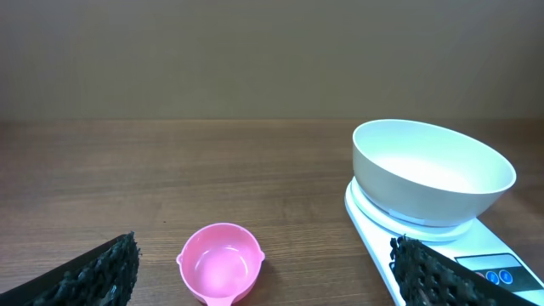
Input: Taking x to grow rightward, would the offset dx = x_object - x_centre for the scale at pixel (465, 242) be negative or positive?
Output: positive
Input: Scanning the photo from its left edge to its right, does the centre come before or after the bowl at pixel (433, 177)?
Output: before
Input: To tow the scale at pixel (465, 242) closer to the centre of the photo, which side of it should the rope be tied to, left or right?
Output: left
